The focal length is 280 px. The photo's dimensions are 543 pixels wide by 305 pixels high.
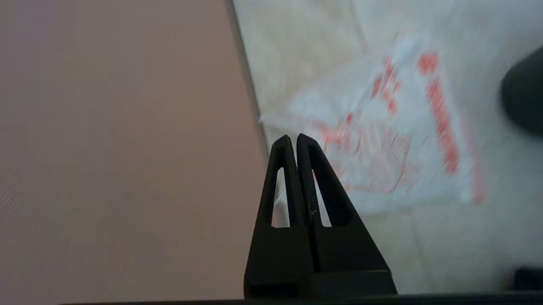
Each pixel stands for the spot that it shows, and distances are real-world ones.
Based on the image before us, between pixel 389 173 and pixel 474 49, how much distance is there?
38.2 centimetres

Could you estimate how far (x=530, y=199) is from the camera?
1.981ft

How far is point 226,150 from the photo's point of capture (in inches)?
20.58

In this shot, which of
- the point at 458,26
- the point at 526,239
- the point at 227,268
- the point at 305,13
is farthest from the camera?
the point at 305,13

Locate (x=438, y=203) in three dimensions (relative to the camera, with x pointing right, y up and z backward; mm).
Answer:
(393, -117, -652)

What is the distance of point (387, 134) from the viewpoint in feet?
1.942

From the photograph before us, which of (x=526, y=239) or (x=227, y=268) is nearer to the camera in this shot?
(x=227, y=268)

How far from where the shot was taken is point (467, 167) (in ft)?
2.012

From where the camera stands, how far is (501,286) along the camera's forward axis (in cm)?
58.2

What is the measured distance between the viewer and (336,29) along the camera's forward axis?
0.754 meters

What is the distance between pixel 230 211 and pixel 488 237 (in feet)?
1.927

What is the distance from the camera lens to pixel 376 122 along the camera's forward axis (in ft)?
1.949

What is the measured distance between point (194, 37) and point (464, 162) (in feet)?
2.049

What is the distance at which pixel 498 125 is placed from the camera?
630mm

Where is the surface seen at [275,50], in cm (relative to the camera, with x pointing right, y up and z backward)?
(1.1, 29.3, -78.9)

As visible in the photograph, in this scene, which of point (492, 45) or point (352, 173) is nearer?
point (352, 173)

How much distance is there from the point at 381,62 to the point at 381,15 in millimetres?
227
